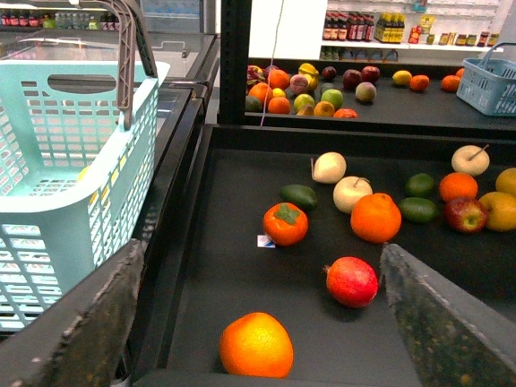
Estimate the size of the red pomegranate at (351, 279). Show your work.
True size ≈ 7.8 cm
Opposite edges: (334, 298), (368, 263)
Apparent size = √((368 − 334)² + (298 − 263)²) = 49 px
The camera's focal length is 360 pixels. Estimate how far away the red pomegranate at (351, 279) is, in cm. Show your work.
Distance = focal length × true size / apparent size = 360 × 7.8 / 49 = 57.3 cm
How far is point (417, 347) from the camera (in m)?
0.084
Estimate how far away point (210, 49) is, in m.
1.503
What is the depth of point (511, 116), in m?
1.363
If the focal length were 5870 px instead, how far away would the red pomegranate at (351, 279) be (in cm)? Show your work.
Distance = focal length × true size / apparent size = 5870 × 7.8 / 49 = 934.4 cm
